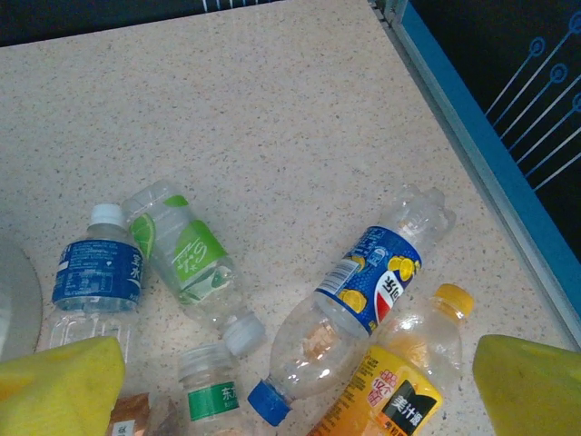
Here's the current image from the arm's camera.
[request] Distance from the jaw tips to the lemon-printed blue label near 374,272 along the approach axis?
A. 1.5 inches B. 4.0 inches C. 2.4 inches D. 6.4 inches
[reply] D. 6.4 inches
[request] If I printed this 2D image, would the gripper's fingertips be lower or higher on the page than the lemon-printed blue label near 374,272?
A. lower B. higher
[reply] A. lower
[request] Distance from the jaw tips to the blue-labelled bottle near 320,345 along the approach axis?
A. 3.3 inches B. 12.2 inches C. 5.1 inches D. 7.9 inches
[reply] C. 5.1 inches
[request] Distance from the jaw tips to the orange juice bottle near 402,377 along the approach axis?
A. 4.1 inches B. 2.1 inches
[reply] A. 4.1 inches
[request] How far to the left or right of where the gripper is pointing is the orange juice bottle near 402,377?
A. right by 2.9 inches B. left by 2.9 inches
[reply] A. right by 2.9 inches
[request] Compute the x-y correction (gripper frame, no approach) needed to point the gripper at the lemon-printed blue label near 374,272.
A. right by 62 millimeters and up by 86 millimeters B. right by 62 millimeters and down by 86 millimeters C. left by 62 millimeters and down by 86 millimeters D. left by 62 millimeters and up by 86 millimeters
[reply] B. right by 62 millimeters and down by 86 millimeters
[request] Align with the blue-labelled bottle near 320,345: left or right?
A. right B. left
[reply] A. right
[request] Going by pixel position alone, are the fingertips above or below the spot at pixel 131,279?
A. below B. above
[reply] A. below
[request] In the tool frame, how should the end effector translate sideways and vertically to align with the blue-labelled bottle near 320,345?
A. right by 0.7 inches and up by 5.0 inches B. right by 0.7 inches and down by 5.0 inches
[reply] B. right by 0.7 inches and down by 5.0 inches
